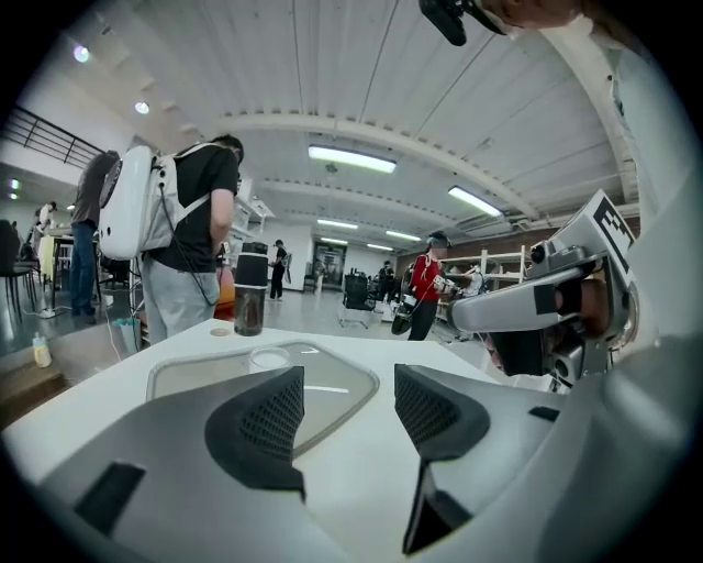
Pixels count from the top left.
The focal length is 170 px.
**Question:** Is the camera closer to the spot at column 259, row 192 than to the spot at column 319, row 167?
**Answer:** No

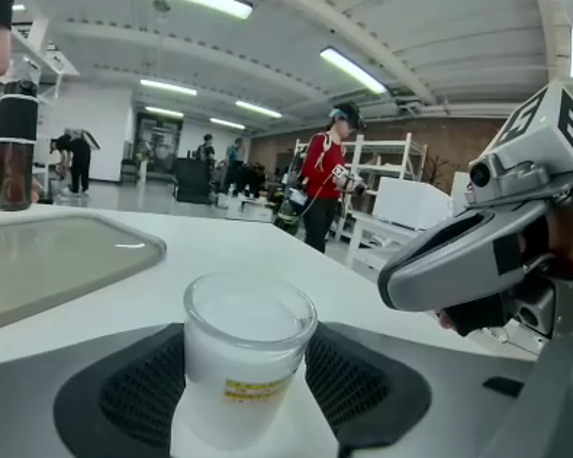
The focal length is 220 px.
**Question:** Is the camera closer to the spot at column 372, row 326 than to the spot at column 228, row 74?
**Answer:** Yes

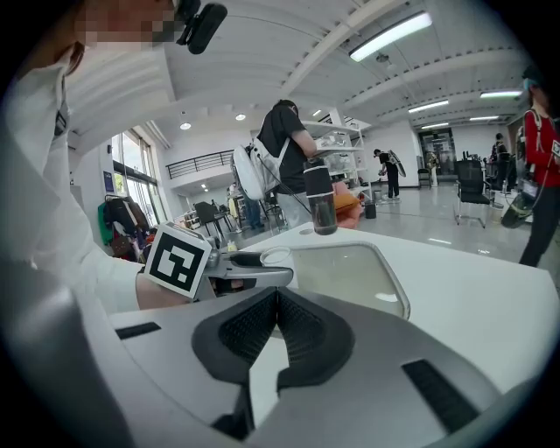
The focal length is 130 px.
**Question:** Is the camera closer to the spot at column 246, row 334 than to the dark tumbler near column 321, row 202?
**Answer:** Yes

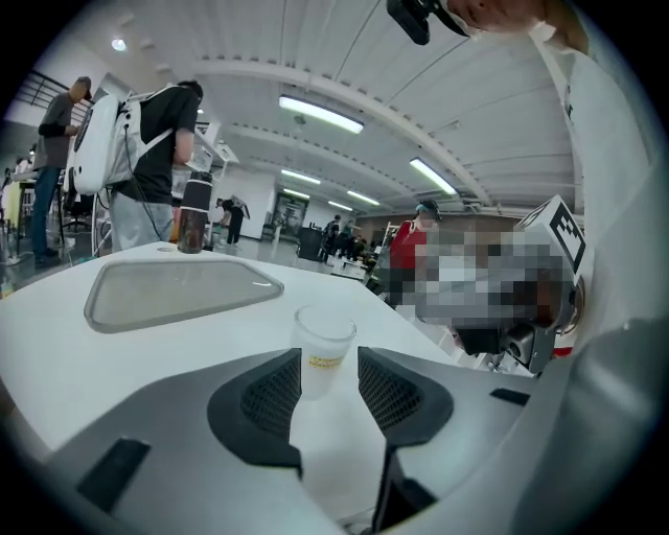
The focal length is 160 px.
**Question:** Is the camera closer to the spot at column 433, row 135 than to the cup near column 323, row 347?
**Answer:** No

